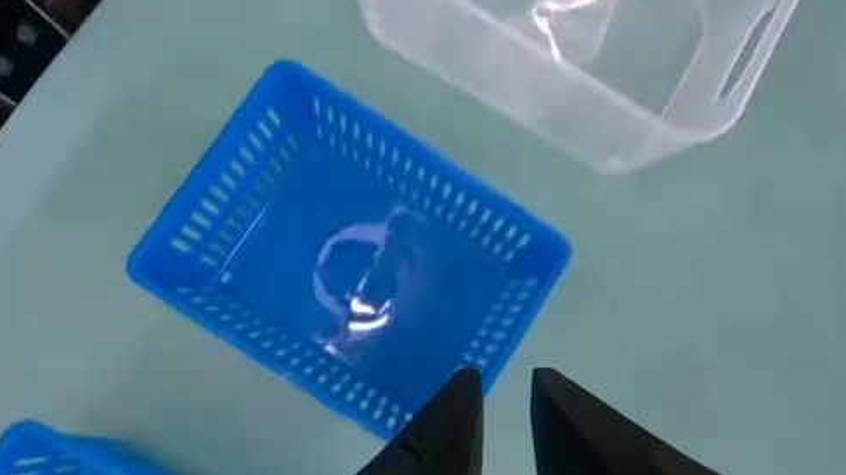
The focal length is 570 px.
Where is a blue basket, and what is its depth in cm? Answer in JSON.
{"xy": [331, 247], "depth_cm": 29.1}
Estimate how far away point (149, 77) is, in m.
0.29
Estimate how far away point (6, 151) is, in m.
0.28
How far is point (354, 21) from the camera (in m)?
0.30
